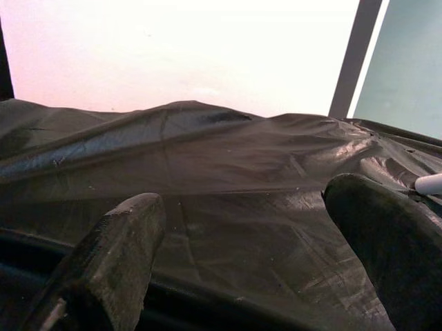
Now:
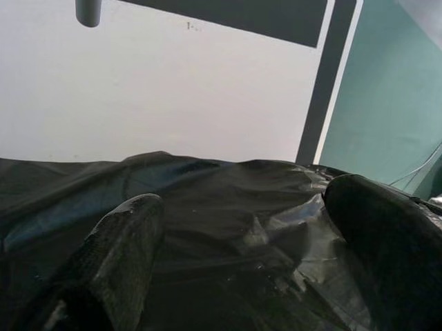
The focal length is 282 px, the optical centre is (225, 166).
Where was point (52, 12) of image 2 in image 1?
out of view
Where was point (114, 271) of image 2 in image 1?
on the gripper
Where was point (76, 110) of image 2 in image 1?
[113, 60]
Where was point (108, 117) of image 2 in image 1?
[143, 67]
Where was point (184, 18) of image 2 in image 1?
out of view
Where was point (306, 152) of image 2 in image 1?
[339, 110]
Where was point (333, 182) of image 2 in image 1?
on the gripper
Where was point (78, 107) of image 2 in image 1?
[115, 56]
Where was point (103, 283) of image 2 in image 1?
on the gripper
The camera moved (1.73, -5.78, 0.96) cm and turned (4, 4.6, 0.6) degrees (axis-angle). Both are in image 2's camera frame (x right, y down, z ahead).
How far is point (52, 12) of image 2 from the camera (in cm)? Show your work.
Match in image 1: out of view, so can't triangulate
Estimated depth ≈ 42.9 cm
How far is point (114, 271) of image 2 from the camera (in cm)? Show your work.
Match in image 1: it moves with the camera, so can't triangulate
Estimated depth ≈ 6.3 cm
